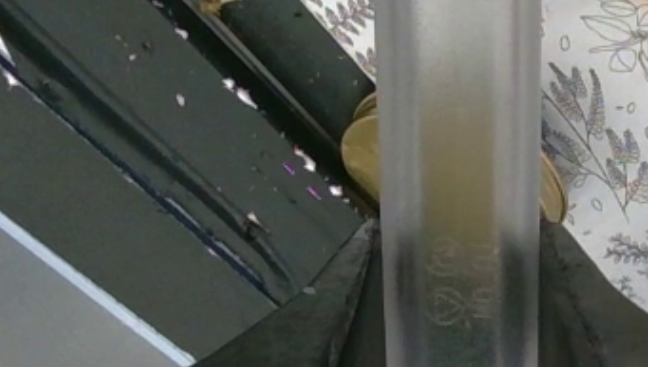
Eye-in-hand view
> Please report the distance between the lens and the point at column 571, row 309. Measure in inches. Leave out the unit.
3.8
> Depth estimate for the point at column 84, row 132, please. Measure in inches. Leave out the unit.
12.5
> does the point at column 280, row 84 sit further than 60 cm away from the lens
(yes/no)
no
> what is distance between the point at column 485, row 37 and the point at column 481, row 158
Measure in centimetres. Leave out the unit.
1.7
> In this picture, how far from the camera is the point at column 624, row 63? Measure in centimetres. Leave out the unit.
25.9
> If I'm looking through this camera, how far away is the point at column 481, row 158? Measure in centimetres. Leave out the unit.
11.4
